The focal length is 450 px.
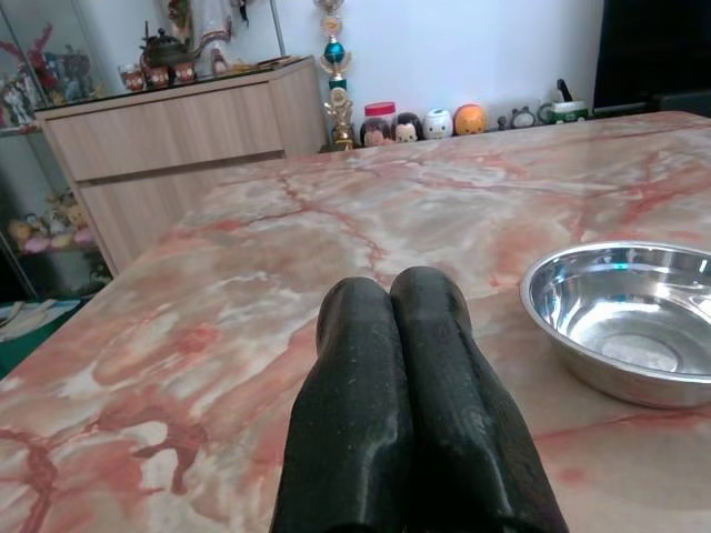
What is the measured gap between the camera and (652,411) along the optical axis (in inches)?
10.01

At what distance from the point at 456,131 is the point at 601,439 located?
144.0 cm

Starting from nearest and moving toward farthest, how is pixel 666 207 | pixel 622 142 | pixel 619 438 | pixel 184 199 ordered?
pixel 619 438 → pixel 666 207 → pixel 622 142 → pixel 184 199

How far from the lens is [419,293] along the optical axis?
91mm

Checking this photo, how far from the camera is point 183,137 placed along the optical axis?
1.089 m

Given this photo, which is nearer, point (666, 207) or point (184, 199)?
point (666, 207)

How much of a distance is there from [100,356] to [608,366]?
39.9 cm

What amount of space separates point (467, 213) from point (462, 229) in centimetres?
4.6

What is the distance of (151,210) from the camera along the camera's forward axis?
120.8 cm

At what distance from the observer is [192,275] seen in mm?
517

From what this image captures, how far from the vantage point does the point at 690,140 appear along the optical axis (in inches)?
26.80

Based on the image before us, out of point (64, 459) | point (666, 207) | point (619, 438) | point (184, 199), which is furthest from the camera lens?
point (184, 199)

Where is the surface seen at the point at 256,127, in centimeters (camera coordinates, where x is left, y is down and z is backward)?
(23.9, -33.3, -106.0)

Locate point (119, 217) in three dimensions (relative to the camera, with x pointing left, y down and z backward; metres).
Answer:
(0.656, -0.137, -1.229)

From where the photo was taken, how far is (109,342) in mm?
417

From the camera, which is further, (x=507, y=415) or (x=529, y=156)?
(x=529, y=156)

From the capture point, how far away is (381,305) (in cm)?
8.7

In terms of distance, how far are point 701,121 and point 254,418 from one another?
0.900m

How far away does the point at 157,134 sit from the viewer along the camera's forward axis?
109.1cm

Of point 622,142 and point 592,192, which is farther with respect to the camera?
point 622,142

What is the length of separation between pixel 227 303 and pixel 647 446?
35.8 cm

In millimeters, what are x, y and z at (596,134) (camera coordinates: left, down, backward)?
(-431, -236, -788)

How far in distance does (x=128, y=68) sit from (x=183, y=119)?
0.208 meters
